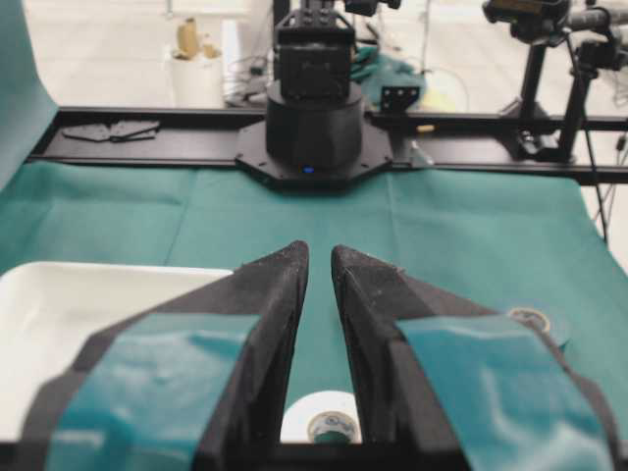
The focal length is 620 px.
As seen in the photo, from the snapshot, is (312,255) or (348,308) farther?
(312,255)

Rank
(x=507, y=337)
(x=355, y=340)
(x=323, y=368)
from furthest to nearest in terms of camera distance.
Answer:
(x=323, y=368)
(x=355, y=340)
(x=507, y=337)

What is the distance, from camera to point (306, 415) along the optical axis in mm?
446

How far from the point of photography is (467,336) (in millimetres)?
85

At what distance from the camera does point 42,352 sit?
522 mm

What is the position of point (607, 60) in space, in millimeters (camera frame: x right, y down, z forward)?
(351, -197, 717)

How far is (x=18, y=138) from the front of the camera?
0.786 m

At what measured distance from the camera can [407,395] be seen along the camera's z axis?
0.083 meters

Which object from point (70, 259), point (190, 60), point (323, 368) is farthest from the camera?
point (190, 60)

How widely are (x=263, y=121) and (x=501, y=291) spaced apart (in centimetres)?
45.2

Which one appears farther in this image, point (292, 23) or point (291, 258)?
point (292, 23)

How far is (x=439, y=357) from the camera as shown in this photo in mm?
83

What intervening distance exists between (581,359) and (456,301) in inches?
18.70

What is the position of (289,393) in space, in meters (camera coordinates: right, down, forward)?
(-0.011, 0.128, 0.490)

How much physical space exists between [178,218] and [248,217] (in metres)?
0.080

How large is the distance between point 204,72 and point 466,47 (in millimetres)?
1562

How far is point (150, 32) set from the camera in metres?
3.685

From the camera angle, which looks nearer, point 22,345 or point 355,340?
point 355,340

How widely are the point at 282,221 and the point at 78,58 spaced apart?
294.1 cm

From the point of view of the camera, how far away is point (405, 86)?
2.985ft

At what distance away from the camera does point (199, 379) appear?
3.39 inches

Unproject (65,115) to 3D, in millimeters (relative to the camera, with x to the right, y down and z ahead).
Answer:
(-356, -173, 932)

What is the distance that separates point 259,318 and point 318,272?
52.0cm
